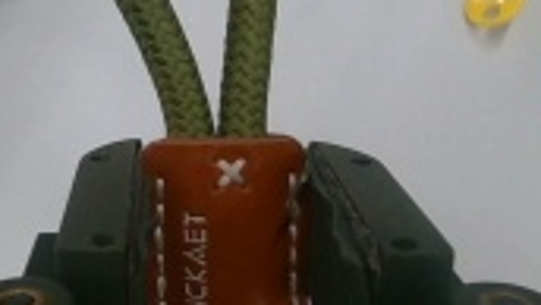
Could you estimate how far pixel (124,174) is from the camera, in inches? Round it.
about 4 inches
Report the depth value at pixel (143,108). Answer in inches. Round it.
about 10 inches
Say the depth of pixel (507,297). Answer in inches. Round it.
about 3 inches
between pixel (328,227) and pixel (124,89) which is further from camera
pixel (124,89)
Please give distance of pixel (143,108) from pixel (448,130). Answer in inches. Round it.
about 5 inches
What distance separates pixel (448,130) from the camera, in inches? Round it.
about 11 inches
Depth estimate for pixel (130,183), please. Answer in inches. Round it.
about 4 inches
